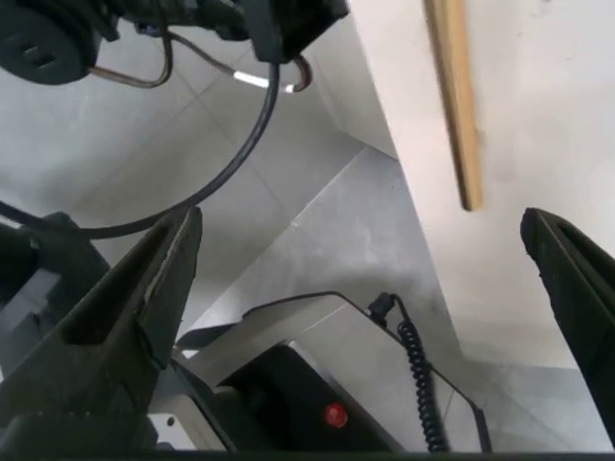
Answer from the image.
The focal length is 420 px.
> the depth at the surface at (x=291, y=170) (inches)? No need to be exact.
Roughly 36 in.
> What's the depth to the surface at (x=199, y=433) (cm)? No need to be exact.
Roughly 40 cm.
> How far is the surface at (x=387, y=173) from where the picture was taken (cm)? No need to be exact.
Roughly 95 cm.
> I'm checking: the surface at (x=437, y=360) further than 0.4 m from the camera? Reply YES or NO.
YES.
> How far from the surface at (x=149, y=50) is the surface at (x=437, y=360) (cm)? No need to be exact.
Roughly 67 cm.
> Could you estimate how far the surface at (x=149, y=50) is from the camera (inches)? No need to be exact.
Roughly 24 in.
